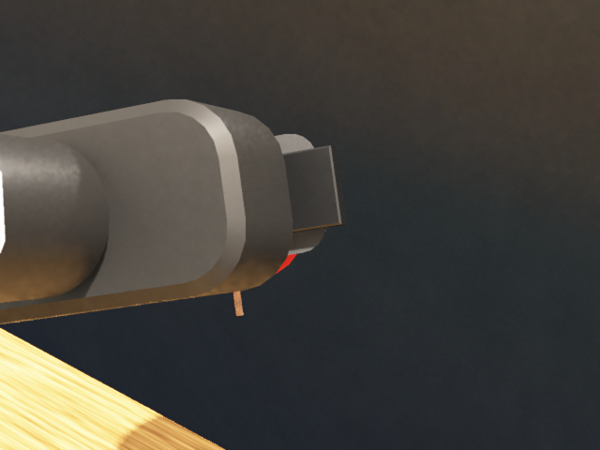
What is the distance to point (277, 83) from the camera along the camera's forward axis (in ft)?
2.674

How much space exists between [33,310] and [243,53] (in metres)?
0.503

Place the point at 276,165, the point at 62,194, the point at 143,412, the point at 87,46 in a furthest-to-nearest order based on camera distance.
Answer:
1. the point at 87,46
2. the point at 143,412
3. the point at 276,165
4. the point at 62,194

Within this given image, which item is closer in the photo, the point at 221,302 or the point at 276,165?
the point at 276,165

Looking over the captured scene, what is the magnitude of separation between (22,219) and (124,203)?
4.4 cm

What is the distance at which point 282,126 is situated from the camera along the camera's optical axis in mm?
827

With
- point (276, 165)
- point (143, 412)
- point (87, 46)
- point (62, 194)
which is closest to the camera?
point (62, 194)

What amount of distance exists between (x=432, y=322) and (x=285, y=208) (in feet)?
1.558

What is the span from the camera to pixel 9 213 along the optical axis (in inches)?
11.17

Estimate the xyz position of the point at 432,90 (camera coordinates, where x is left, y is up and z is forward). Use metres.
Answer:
(-0.076, 0.077, 0.738)

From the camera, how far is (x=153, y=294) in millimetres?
328

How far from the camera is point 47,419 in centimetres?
62.2

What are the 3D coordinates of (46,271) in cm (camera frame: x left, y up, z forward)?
(6.0, -1.1, 30.7)

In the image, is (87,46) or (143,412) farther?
(87,46)

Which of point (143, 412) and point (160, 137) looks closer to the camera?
point (160, 137)

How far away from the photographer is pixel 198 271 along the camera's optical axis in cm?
32.2

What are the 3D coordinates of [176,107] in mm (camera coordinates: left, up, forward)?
(31, 30, 325)

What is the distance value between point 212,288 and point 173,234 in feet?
0.054

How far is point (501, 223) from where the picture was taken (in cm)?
74.5

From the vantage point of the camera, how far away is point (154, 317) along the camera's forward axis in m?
1.002

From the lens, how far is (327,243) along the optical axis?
84.4cm

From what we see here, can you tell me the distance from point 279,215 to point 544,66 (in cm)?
37.4

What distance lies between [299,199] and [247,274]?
0.033 m
